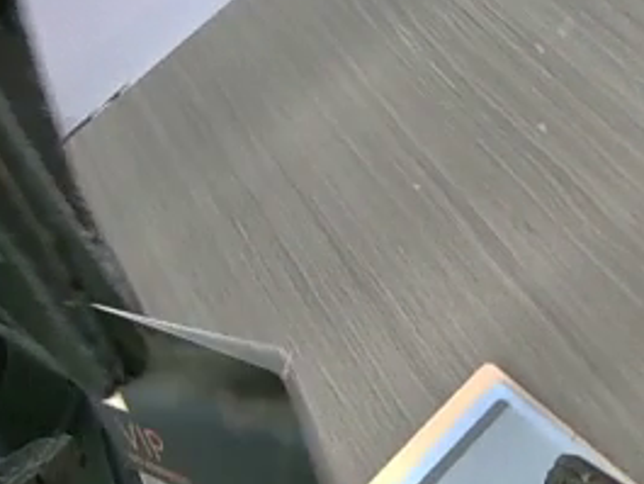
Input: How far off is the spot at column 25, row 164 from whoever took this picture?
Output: 20.2 cm.
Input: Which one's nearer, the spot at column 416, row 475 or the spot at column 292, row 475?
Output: The spot at column 292, row 475.
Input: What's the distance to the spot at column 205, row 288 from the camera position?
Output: 56.8 cm.
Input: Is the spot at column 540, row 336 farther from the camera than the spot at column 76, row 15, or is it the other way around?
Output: The spot at column 76, row 15.
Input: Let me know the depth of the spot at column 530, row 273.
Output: 45.7 cm.
